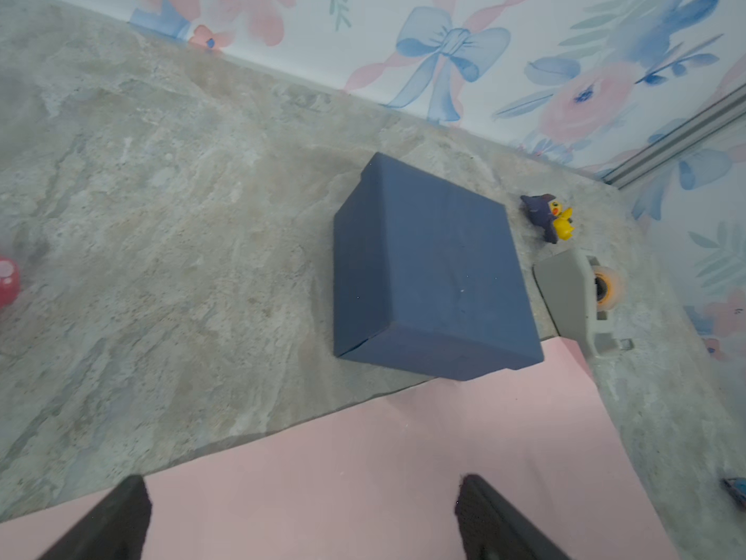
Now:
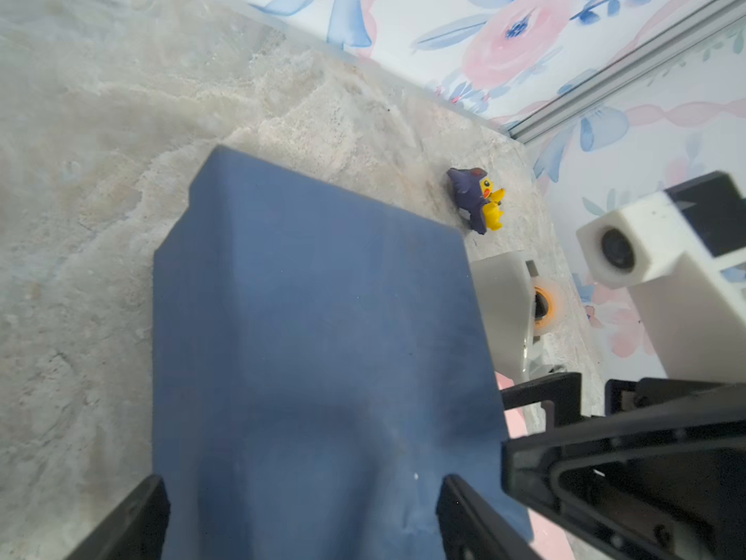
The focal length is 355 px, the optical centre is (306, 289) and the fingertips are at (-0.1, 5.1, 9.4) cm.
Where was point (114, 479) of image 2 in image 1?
[319, 299]
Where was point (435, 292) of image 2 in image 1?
[480, 227]
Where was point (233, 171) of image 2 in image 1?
[384, 163]
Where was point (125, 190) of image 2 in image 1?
[322, 188]
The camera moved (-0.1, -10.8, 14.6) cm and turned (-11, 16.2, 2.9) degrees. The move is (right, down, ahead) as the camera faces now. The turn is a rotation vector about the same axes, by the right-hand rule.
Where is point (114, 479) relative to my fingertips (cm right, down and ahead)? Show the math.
Match in image 1: (319, 299)
Lens distortion: small
Without the rotation = (319, 299) rotated by (11, -16.2, -2.9) degrees = (215, 231)
Disparity in y = 231 - 479 = -248 px
Pixels from centre = 231 - 289 = -58 px
Depth = (focal length × move down - pixels from centre × move ahead) / disparity = (355 × (-10.8) - (-58) × 14.6) / (-248) = (-3834 - (-846.8)) / (-248) = -2987.2 / (-248) = 12.0 cm
Right of the camera ≈ -6.5 cm
Down from the camera ≈ 6.0 cm
From the fingertips = (right, down, depth) - fingertips = (-6.5, 6.0, 12.0) - (-0.1, 5.1, 9.4) = (-6.4, 0.9, 2.6) cm
Between the fingers? no
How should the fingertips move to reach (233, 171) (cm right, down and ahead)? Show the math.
Match in image 1: (384, 163)
Lens distortion: small, but non-square pixels can throw off triangulation
Depth by eye ≈ 10.0 cm
Right of the camera ≈ -2.1 cm
Down from the camera ≈ -3.1 cm
From the fingertips = (right, down, depth) - fingertips = (-2.1, -3.1, 10.0) - (-0.1, 5.1, 9.4) = (-2.0, -8.2, 0.6) cm
Between the fingers? no
